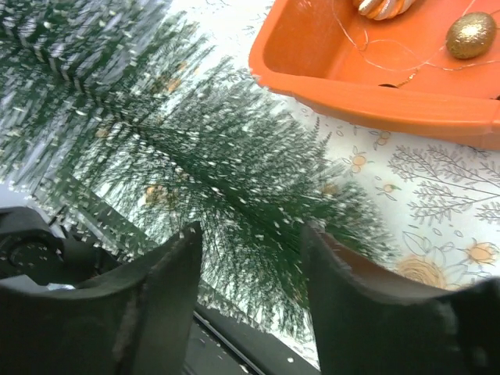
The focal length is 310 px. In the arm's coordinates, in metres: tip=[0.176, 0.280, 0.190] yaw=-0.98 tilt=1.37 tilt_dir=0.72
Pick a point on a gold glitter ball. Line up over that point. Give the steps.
Gold glitter ball: pixel (471, 34)
Spot straight below the gripper: (350, 283)
Offset right in the image: about 0.149 m
Offset up in the image: about 0.193 m
Image right, in the arm's axes = (cos(yaw), sin(yaw)) = (cos(-0.98), sin(-0.98)) = (0.557, -0.830)
Image up, in the arm's axes = (-sin(yaw), cos(yaw)) = (0.830, 0.557)
Move = offset right * image right + offset up * image up = 0.149 * (0.557, -0.830) + 0.193 * (0.830, 0.557) = (0.243, -0.016) m
Target = tip + move = (0.176, 0.280) + (0.243, -0.016) = (0.419, 0.264) m
Distance to move = sqrt(0.243^2 + (-0.016)^2) = 0.244 m
Lined up before moving (within 0.02 m)? 0.244 >= 0.02, so no
